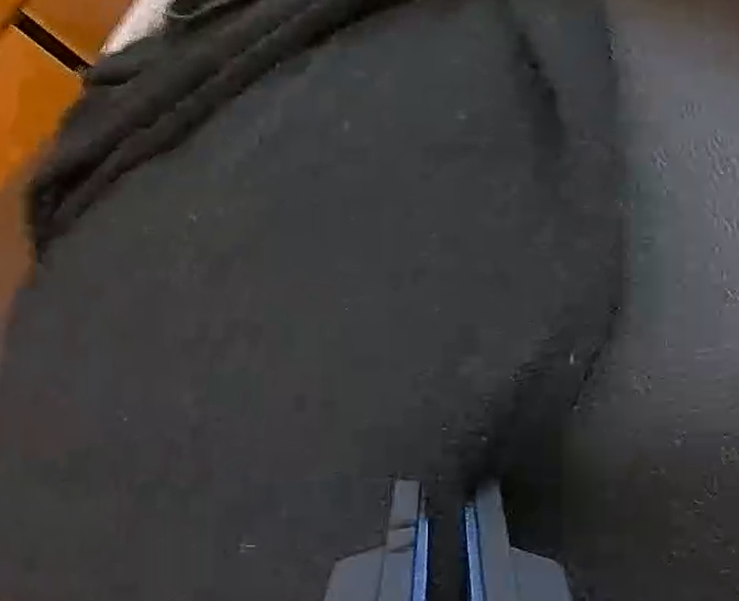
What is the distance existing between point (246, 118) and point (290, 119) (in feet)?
0.13

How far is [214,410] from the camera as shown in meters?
0.20

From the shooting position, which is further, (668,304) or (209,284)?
(209,284)

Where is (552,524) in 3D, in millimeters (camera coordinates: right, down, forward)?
(34, 43, 120)

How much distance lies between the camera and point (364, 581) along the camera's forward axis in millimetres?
91

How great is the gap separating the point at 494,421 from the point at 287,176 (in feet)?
0.44

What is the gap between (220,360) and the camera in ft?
0.68

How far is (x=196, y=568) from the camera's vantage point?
16.8cm

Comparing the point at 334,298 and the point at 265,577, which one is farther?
the point at 334,298

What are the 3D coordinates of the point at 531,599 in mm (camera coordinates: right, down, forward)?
(21, 40, 83)

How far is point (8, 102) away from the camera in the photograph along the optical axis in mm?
1235

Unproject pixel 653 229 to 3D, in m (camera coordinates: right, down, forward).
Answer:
(0.062, -0.016, 0.139)

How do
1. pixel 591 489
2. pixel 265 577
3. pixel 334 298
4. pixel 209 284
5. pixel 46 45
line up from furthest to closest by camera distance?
pixel 46 45
pixel 209 284
pixel 334 298
pixel 265 577
pixel 591 489

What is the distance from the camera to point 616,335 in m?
0.13

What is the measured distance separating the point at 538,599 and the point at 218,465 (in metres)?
0.12

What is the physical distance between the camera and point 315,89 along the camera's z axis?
0.848ft

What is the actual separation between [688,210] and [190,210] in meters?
0.20

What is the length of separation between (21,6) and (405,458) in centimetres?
156.1

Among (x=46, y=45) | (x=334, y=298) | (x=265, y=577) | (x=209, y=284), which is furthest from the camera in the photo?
(x=46, y=45)

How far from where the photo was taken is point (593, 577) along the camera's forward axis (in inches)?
4.34

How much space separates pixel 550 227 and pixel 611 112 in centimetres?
3.9

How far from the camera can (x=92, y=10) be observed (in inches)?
56.32

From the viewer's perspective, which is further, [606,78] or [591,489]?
[606,78]
